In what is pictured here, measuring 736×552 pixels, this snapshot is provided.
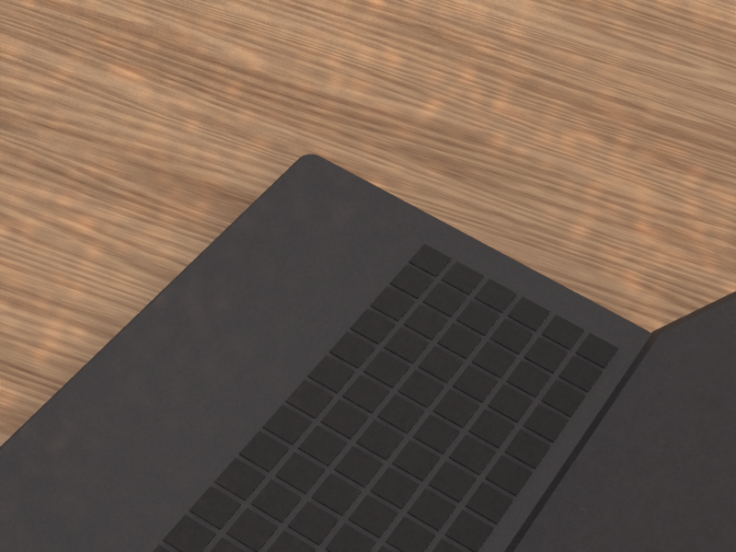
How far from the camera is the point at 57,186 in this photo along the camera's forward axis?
84.7cm

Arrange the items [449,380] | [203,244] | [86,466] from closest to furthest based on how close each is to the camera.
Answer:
1. [86,466]
2. [449,380]
3. [203,244]

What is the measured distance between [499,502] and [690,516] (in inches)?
5.67

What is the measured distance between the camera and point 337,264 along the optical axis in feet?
2.701

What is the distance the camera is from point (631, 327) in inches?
32.53

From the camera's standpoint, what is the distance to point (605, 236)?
886mm

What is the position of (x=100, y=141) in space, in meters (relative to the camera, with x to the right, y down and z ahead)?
(-0.141, -0.071, 0.875)

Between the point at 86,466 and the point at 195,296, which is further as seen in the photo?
the point at 195,296

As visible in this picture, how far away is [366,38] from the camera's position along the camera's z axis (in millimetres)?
971

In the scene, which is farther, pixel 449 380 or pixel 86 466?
pixel 449 380

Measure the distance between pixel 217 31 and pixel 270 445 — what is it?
0.307 m

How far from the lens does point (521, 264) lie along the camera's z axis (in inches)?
33.24

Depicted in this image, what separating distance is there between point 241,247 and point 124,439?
13.3cm

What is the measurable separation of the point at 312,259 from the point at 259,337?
0.059 m

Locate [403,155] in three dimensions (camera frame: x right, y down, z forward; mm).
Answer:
(19, -65, 905)

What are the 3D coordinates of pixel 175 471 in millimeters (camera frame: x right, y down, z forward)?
(-84, 85, 721)

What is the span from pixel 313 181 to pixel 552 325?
0.147 m

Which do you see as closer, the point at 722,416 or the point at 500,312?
the point at 722,416

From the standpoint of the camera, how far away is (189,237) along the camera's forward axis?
32.94 inches

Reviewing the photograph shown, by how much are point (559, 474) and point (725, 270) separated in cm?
19.2

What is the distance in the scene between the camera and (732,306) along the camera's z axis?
2.518 feet

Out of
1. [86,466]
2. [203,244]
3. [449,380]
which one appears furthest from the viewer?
[203,244]

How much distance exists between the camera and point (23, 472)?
27.89 inches
